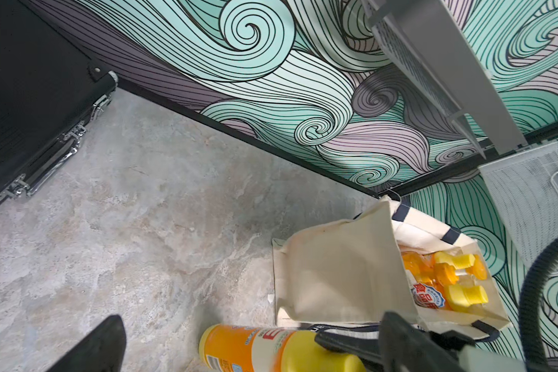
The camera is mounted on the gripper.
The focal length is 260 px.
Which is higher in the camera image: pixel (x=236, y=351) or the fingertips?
The fingertips
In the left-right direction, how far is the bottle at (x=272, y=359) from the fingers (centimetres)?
2.0 centimetres to the right
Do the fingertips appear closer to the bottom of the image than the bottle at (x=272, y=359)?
No
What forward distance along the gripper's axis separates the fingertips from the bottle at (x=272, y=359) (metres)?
Approx. 0.076 metres
